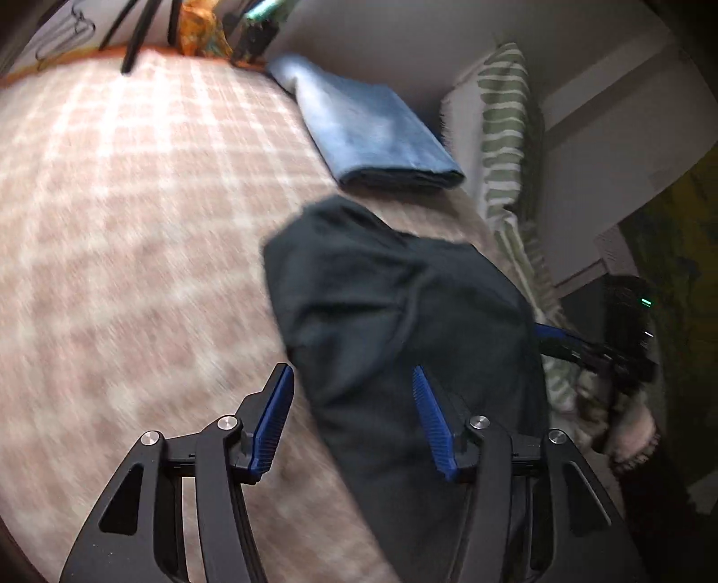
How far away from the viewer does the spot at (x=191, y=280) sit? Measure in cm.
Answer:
12.3
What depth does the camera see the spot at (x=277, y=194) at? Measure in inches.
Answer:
7.4
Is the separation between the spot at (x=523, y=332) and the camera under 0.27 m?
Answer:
Yep
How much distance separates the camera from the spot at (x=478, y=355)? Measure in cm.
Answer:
18.1
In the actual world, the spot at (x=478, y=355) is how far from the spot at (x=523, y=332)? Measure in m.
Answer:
0.065
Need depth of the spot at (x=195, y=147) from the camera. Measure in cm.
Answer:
15.5
